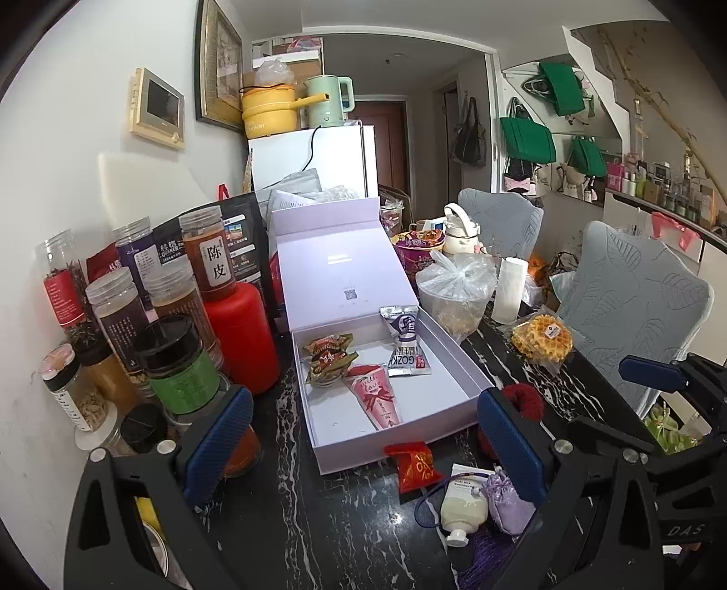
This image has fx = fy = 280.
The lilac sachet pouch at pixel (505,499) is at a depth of 19 cm.
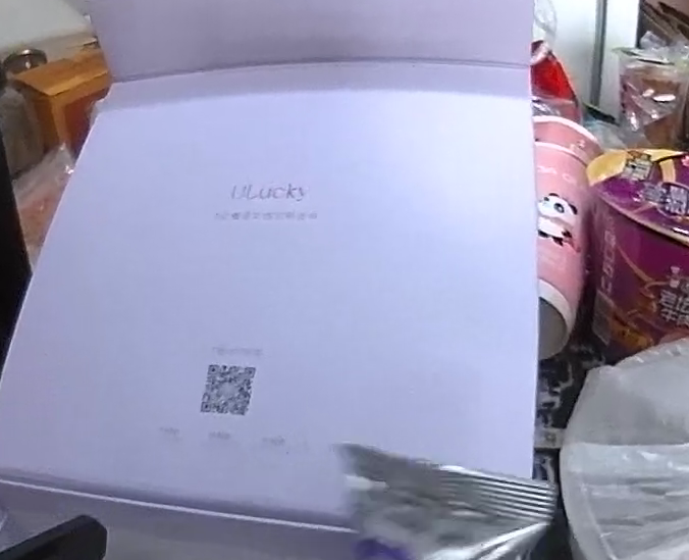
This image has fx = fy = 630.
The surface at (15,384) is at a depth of 24 cm.
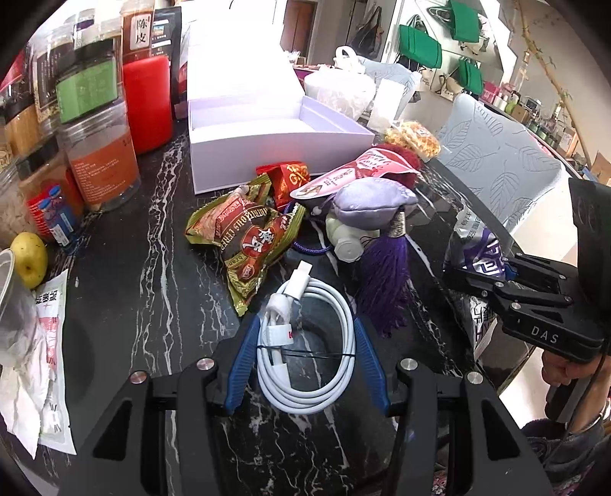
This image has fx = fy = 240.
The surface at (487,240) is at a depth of 13 cm.
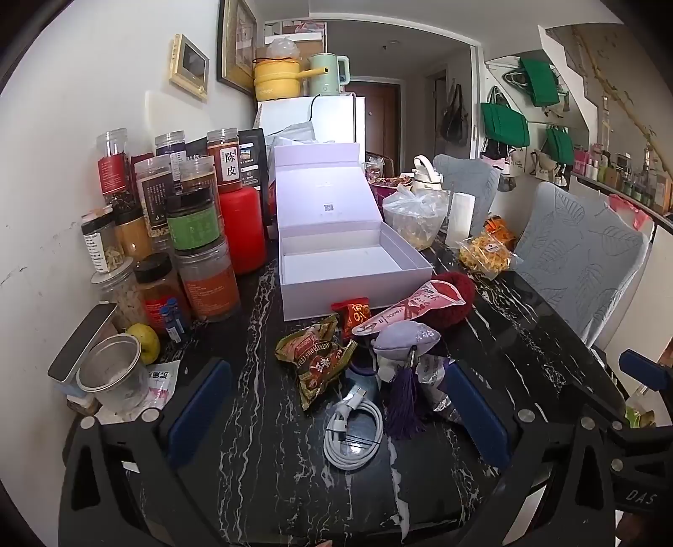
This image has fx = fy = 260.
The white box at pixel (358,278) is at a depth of 34 cm.
